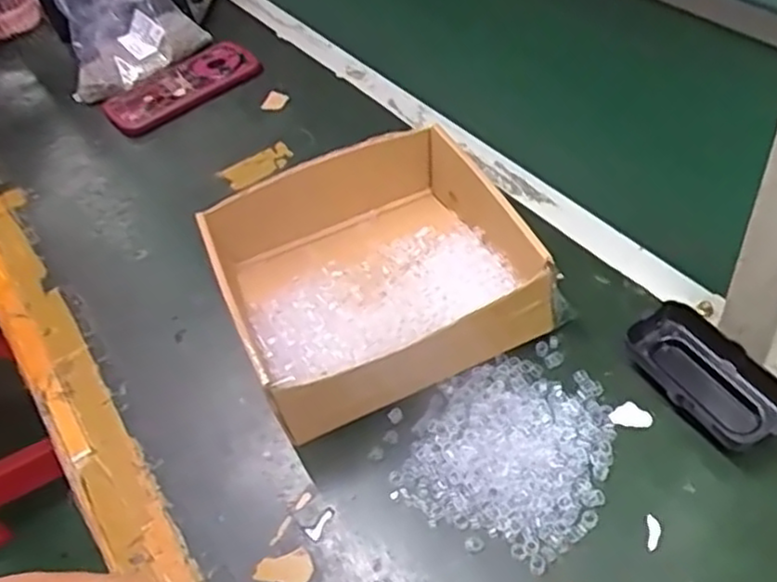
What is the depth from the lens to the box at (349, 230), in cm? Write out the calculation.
Edge pixels: (237, 332), (516, 209)
Real size parallel to the image plane ≈ 22.3 cm
Apparent size = √((516 − 237)² + (332 − 209)²) = 305 px
Focal length ≈ 720 px
Depth = focal length × real size / apparent size = 720 × 22.3 / 305 = 52.6 cm
